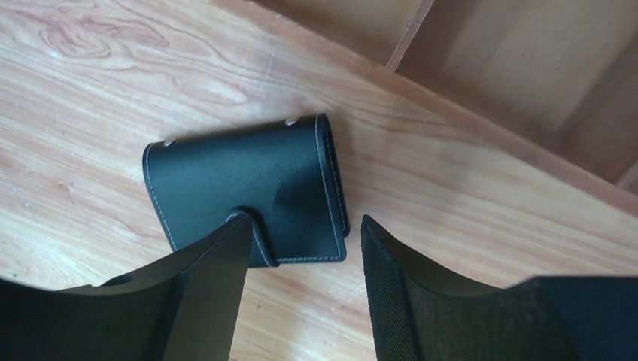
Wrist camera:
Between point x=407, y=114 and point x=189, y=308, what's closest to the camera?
point x=189, y=308
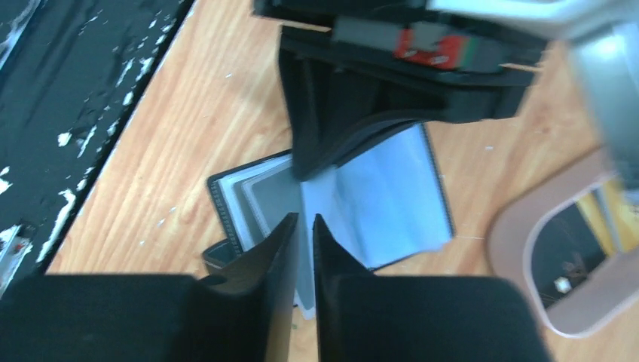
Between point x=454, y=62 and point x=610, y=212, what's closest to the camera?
point x=454, y=62
